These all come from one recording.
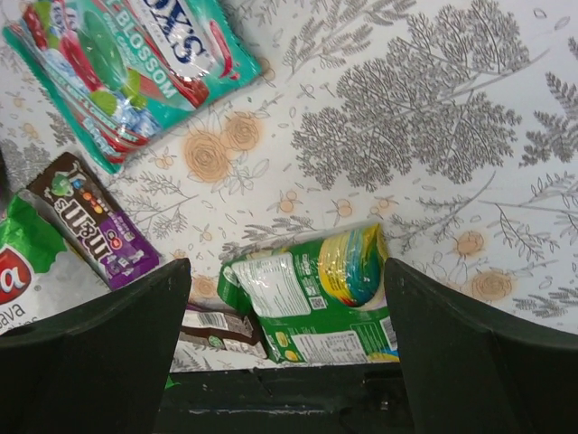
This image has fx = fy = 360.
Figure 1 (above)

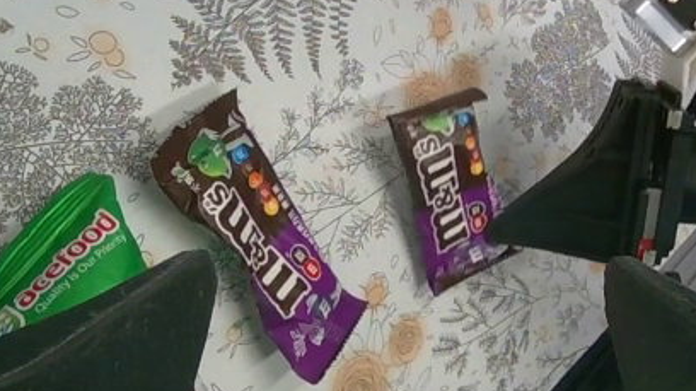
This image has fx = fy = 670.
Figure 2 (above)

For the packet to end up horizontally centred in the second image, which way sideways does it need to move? left
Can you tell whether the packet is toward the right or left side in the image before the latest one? left
